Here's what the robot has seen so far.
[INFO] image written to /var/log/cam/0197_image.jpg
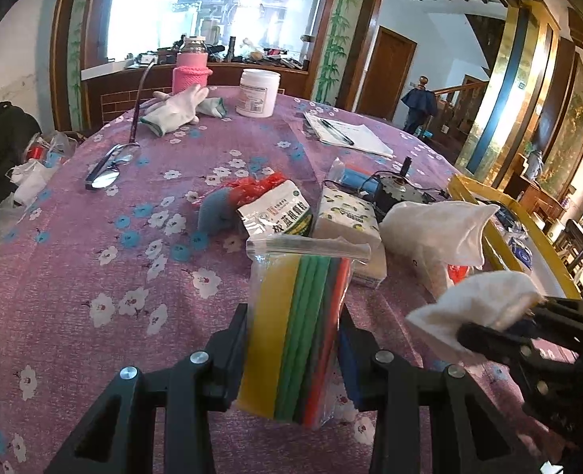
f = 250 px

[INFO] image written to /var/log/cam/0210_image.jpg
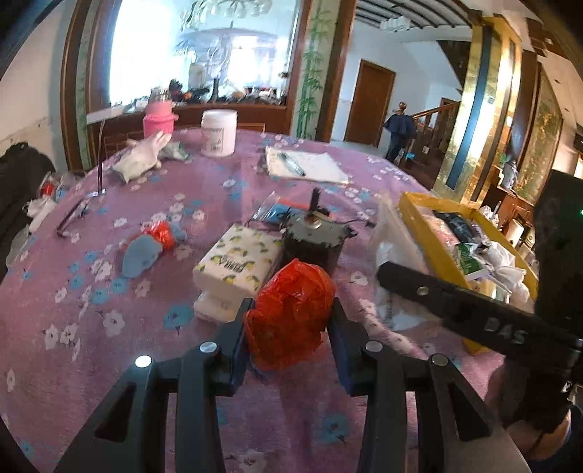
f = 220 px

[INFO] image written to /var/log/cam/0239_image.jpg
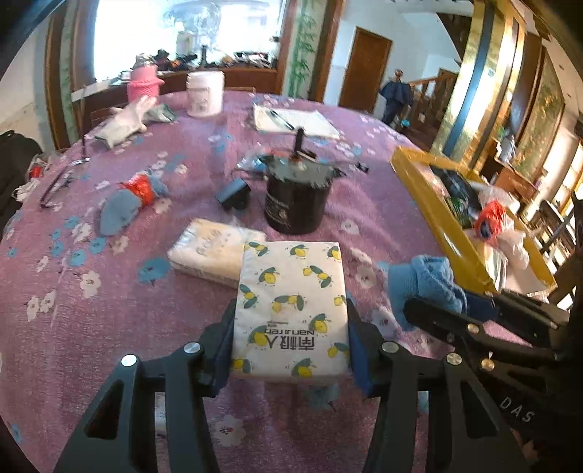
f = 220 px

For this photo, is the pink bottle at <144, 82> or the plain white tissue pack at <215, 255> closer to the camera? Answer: Out of the pink bottle at <144, 82> and the plain white tissue pack at <215, 255>, closest to the camera is the plain white tissue pack.
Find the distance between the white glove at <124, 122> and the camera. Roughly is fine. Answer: The distance between the camera and the white glove at <124, 122> comes out to 30 cm.
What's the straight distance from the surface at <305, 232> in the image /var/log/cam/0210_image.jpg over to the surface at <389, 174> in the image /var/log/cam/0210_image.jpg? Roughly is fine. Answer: The 3D distance between the surface at <305, 232> in the image /var/log/cam/0210_image.jpg and the surface at <389, 174> in the image /var/log/cam/0210_image.jpg comes to 51 cm.
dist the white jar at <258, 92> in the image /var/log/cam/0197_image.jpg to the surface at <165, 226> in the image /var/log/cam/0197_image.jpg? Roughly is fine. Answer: distance from the white jar at <258, 92> in the image /var/log/cam/0197_image.jpg to the surface at <165, 226> in the image /var/log/cam/0197_image.jpg is roughly 39 cm
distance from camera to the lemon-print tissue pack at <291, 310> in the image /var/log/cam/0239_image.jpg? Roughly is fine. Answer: The lemon-print tissue pack at <291, 310> in the image /var/log/cam/0239_image.jpg sits 10 cm from the camera.
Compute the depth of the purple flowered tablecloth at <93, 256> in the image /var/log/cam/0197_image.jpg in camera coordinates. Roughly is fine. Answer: The distance between the lens and the purple flowered tablecloth at <93, 256> in the image /var/log/cam/0197_image.jpg is 16 cm.
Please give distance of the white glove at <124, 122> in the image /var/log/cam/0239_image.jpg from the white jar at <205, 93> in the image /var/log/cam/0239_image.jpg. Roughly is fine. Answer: In the real scene, the white glove at <124, 122> in the image /var/log/cam/0239_image.jpg and the white jar at <205, 93> in the image /var/log/cam/0239_image.jpg are separated by 19 cm, point to point.
